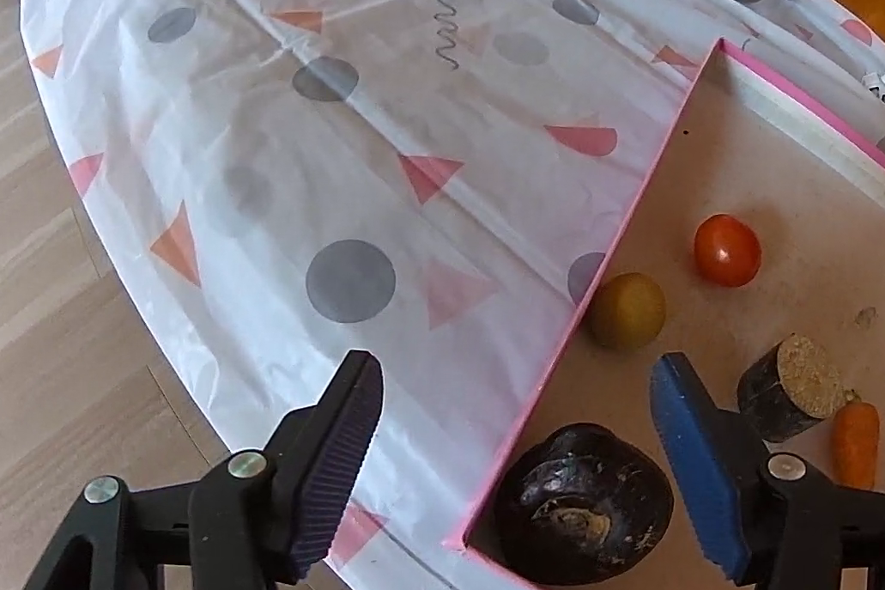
Relative to the camera, the dark round fruit seen at (583, 503) sits at a depth of 121 mm.
The small round yellow-brown fruit seen at (626, 313) lies at roughly 169 mm from the camera.
Width-wise, the small round yellow-brown fruit seen at (626, 313) comes in at 28 mm.
